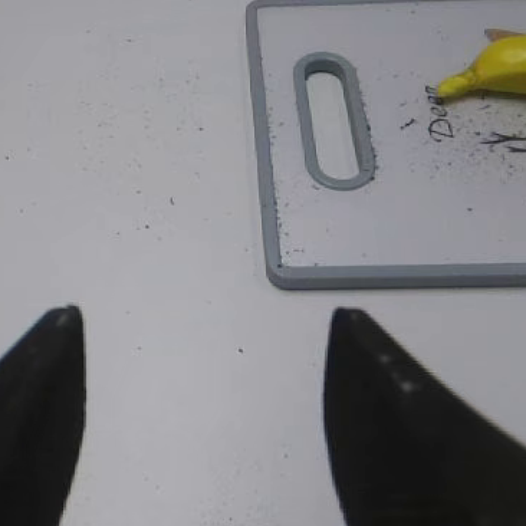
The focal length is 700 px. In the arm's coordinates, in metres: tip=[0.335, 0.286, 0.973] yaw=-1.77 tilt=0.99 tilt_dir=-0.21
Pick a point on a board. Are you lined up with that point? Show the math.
Board: at (260, 138)
Where the gripper would land if lowered straight down: below the image
Error right in the image ≈ 0.041 m
Error up in the image ≈ 0.225 m
Image right, in the arm's axes = (cos(yaw), sin(yaw)) = (cos(-1.77), sin(-1.77)) = (-0.198, -0.980)
Image up, in the arm's axes = (-sin(yaw), cos(yaw)) = (0.980, -0.198)
Move = error right × image right + error up × image up = 0.041 × (-0.198, -0.980) + 0.225 × (0.980, -0.198) = (0.212, -0.085) m
New position = tip + move = (0.335, 0.286) + (0.212, -0.085) = (0.547, 0.201) m
Distance to move = √(0.212² + (-0.085)²) = 0.228 m
Lined up (within 0.02 m)? 0.228 ≥ 0.02, so no
